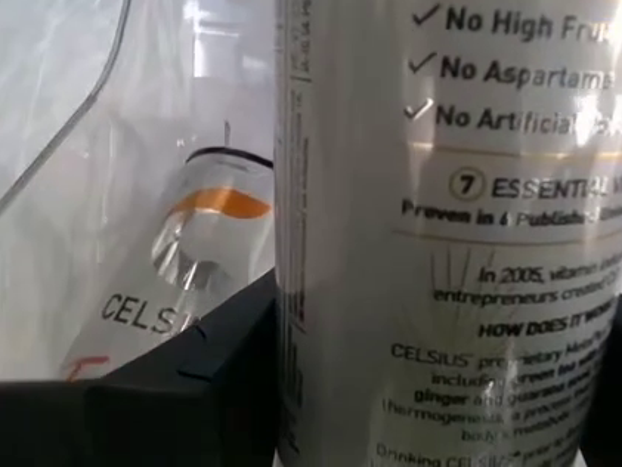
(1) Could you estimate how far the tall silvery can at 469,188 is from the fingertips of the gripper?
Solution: 5.3 centimeters
